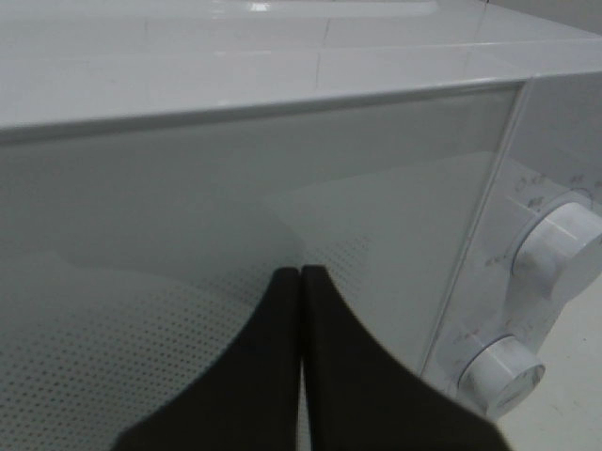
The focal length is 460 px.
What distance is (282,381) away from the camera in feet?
0.231

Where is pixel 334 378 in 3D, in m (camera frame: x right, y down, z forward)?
(0.005, 0.026, 0.071)

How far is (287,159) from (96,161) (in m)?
0.040

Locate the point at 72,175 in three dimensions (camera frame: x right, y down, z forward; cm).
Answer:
(-4.3, -0.6, 8.9)

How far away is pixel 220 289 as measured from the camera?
0.117 metres

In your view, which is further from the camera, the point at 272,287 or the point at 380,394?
the point at 272,287

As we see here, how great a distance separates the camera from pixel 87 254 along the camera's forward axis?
0.097 m

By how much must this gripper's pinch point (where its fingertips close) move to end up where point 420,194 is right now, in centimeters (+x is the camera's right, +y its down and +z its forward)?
(3.5, -3.5, 1.2)

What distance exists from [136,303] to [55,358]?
21 mm

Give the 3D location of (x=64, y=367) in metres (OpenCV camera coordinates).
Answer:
(-0.053, 0.037, 0.107)

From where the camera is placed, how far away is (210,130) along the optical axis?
97 millimetres

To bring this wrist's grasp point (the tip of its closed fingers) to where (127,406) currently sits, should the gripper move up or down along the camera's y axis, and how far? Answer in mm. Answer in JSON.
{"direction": "down", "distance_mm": 20}

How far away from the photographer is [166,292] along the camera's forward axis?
11.0cm

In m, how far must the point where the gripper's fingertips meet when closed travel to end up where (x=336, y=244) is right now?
0.024

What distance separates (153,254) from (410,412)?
0.066m

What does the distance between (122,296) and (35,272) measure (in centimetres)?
1.9

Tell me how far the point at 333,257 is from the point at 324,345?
0.160ft

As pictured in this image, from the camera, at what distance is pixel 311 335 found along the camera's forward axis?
94 mm

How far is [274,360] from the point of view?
3.00 inches

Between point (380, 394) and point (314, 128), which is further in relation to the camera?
point (314, 128)

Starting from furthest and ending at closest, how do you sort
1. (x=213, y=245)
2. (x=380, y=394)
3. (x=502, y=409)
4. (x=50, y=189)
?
1. (x=502, y=409)
2. (x=213, y=245)
3. (x=50, y=189)
4. (x=380, y=394)

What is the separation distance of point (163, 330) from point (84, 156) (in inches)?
1.89

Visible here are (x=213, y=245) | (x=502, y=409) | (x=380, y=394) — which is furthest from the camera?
(x=502, y=409)

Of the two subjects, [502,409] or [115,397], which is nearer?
[115,397]

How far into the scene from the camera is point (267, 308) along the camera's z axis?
0.310 ft

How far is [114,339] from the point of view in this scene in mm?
109

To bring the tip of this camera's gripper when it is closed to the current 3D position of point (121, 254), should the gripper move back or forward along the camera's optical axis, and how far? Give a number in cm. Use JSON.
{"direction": "back", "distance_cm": 2.1}
